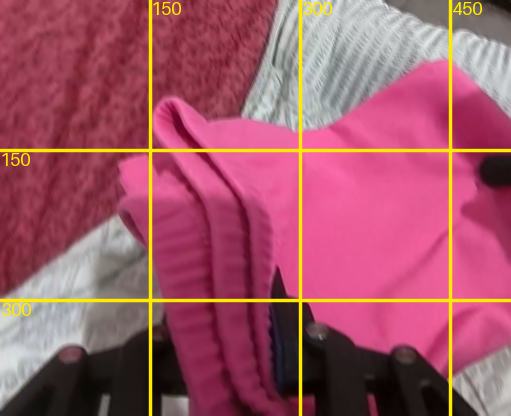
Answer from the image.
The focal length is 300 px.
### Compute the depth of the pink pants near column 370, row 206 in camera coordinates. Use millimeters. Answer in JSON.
{"estimate_mm": 177}

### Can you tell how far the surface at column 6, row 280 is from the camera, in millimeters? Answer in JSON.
{"estimate_mm": 240}

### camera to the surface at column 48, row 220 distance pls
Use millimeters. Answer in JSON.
{"estimate_mm": 266}

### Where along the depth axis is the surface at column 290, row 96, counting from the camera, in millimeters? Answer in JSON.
{"estimate_mm": 423}

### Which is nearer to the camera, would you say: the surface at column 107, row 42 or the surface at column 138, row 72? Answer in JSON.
{"estimate": "surface at column 107, row 42"}

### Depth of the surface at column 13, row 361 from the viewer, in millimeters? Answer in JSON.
{"estimate_mm": 194}

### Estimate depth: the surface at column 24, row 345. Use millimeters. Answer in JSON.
{"estimate_mm": 209}

